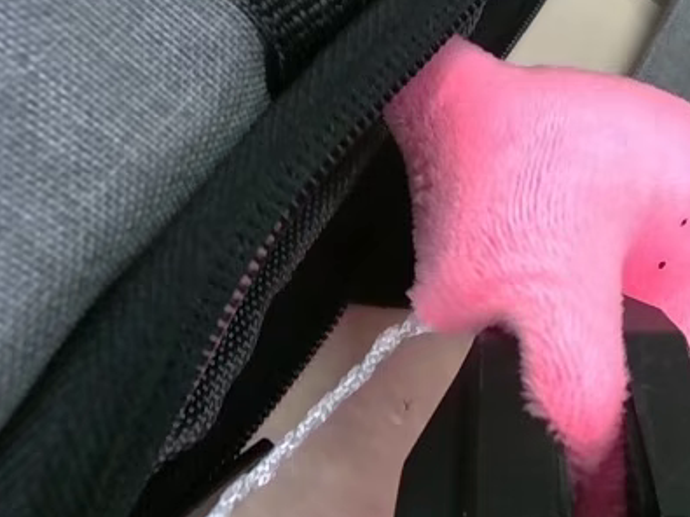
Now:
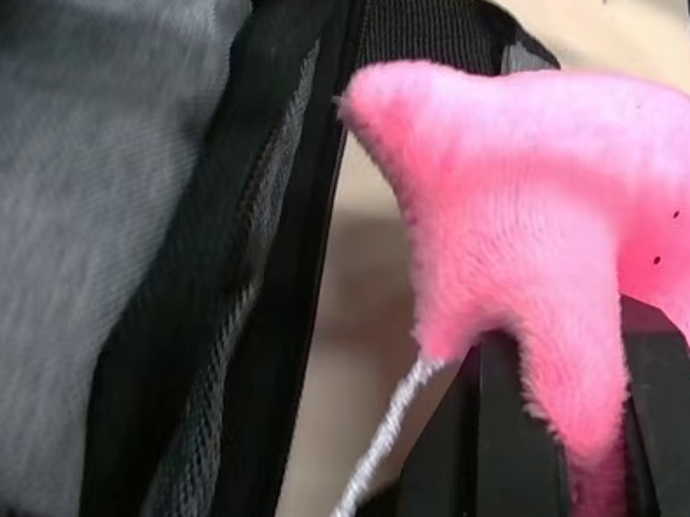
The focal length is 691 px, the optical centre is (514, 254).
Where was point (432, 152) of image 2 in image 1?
moved
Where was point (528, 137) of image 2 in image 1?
moved
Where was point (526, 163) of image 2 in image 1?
moved
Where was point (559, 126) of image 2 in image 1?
moved
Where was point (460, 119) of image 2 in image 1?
moved
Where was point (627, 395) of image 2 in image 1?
on the gripper
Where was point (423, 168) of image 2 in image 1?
moved
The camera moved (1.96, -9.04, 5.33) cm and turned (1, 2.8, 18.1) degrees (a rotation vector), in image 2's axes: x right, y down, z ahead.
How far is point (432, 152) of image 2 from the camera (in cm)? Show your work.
Same point in image 1: it moved, so can't triangulate
Depth by eye ≈ 8.7 cm
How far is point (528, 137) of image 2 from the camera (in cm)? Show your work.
Same point in image 1: it moved, so can't triangulate
Depth by eye ≈ 8.7 cm
